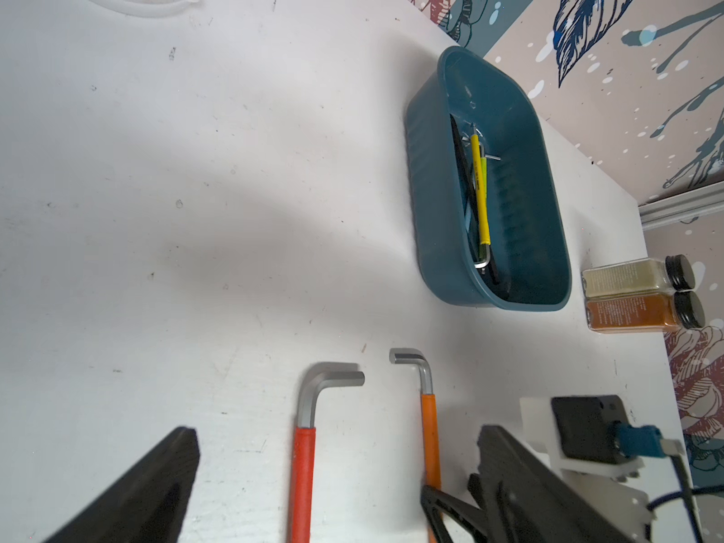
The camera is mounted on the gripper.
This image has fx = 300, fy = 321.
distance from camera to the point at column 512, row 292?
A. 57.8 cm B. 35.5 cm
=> B
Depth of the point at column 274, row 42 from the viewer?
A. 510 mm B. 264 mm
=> B
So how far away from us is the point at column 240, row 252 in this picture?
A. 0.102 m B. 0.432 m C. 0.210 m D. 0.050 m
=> C
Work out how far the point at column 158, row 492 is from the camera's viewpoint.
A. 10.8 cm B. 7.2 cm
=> B
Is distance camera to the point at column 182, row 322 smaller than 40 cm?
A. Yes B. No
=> A
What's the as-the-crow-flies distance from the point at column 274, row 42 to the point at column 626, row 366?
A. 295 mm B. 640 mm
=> B
